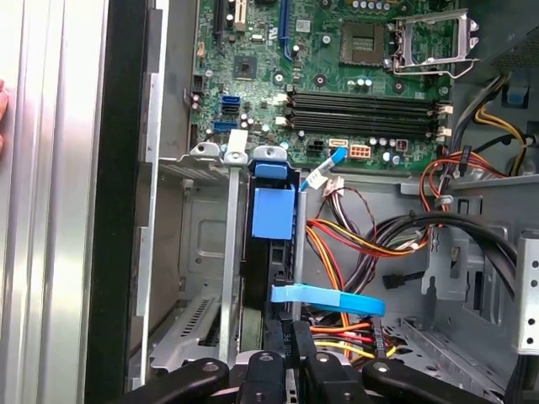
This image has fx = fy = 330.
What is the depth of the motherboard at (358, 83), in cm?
31.1
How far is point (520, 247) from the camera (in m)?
0.173
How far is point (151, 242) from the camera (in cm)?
16.5
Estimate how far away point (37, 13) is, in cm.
32.8
